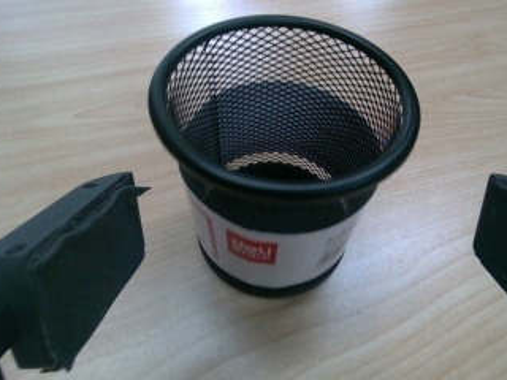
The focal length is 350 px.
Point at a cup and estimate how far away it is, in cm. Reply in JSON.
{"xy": [285, 106], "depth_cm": 17.2}
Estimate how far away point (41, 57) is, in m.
0.27
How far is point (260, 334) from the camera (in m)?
0.16
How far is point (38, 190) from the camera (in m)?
0.20
